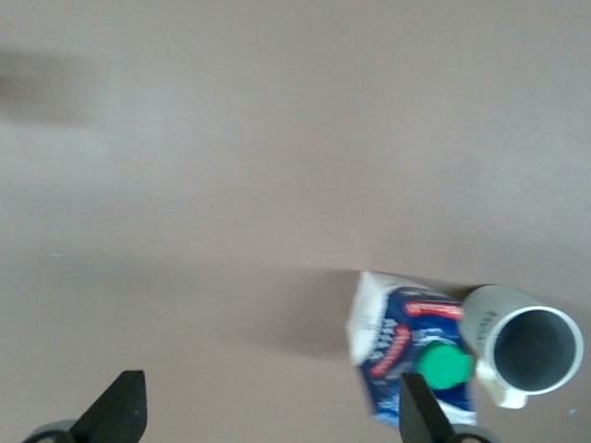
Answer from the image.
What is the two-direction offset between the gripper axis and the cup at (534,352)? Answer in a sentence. Move 24.4cm to the right and 7.7cm down.
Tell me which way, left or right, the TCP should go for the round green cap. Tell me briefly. Looks like right.
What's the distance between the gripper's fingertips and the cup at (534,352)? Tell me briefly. Roughly 36.3cm.
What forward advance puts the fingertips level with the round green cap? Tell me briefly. About 11.7cm.
